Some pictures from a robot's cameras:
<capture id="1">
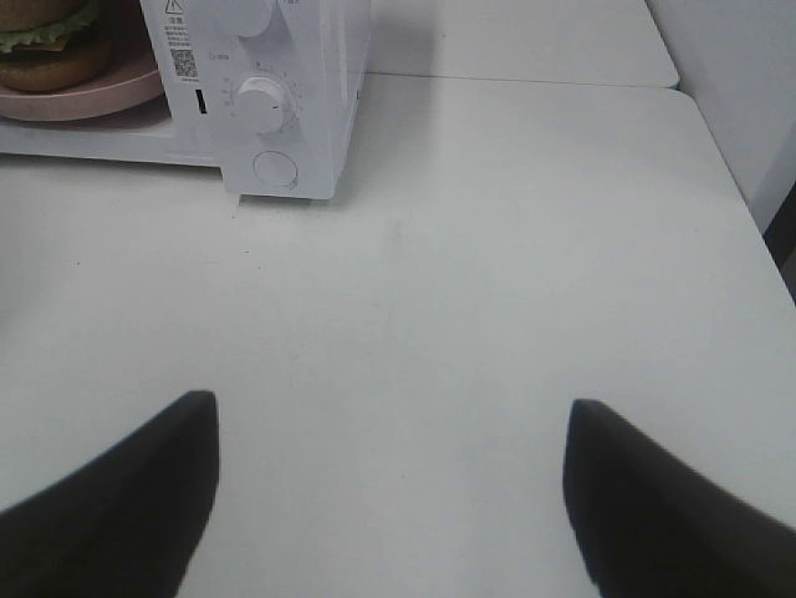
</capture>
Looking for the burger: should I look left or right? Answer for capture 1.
left
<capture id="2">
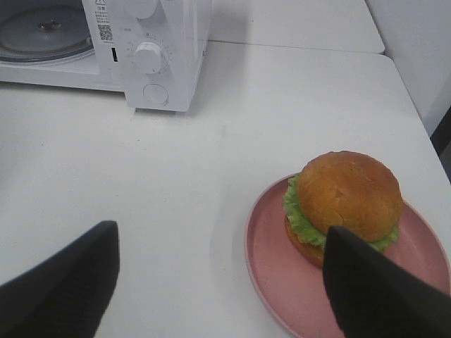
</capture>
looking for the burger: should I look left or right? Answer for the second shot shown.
right
